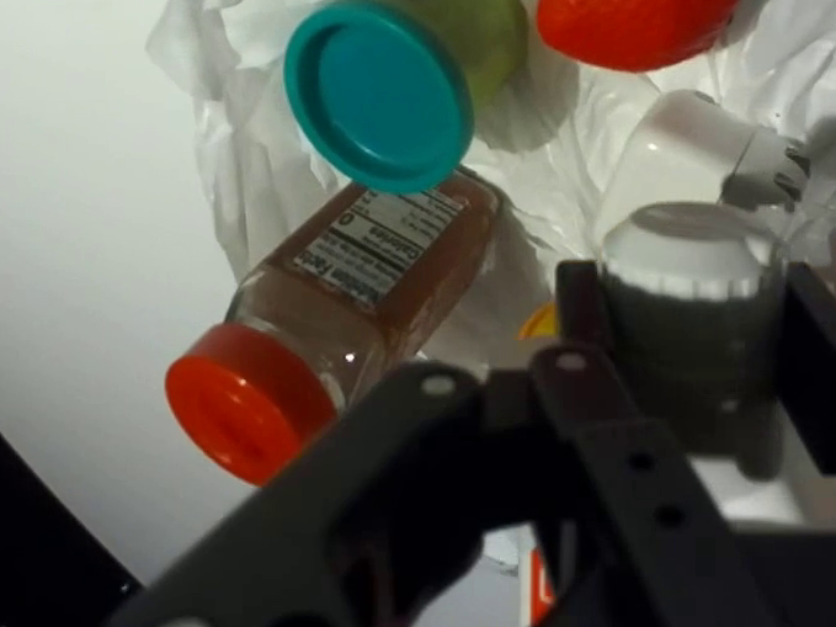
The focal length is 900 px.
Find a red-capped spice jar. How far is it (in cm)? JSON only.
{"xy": [346, 298], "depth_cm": 24.0}
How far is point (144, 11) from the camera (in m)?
0.324
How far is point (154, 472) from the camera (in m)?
0.535
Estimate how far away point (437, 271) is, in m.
0.261
